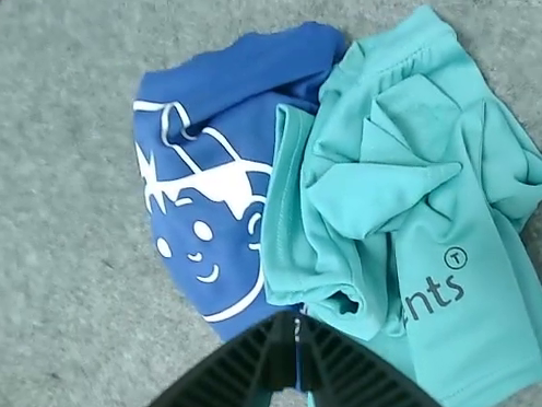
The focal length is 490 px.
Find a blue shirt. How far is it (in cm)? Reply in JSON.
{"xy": [227, 97], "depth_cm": 26.0}
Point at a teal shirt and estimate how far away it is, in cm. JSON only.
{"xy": [413, 196], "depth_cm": 24.7}
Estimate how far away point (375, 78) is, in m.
0.262
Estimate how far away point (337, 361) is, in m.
0.111
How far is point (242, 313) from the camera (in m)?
0.285
